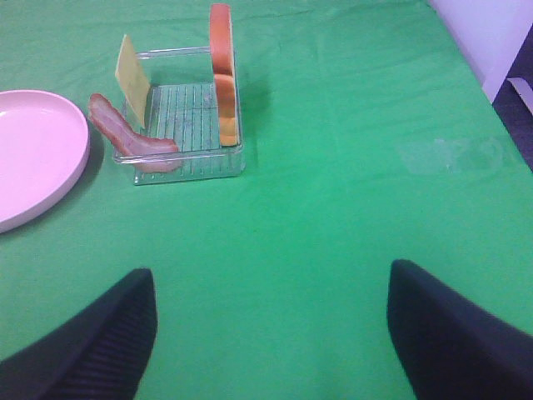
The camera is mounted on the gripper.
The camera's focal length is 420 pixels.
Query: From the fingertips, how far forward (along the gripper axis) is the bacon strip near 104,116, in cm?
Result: In the pointing direction, the distance still to close between the jaws and the bacon strip near 104,116 is 31.3 cm.
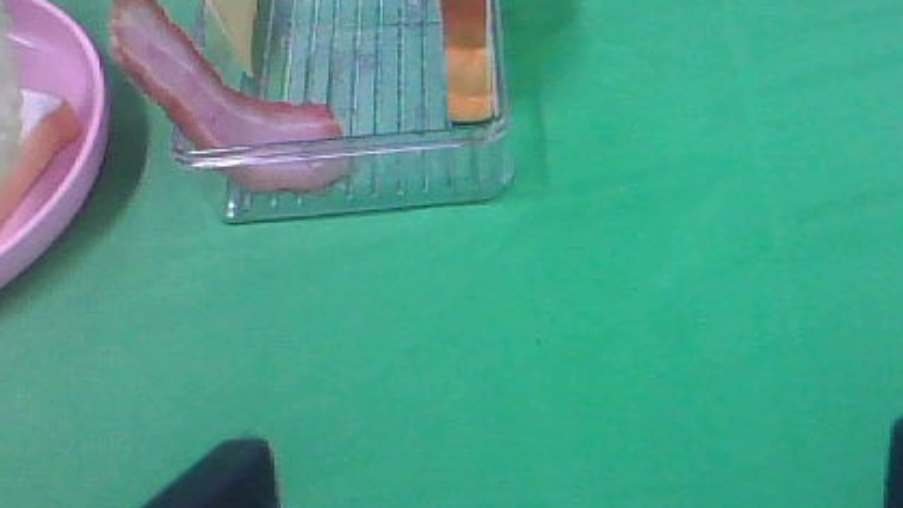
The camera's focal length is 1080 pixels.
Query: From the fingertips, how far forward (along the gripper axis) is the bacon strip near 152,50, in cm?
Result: In the pointing direction, the distance still to close between the jaws and the bacon strip near 152,50 is 31.5 cm.
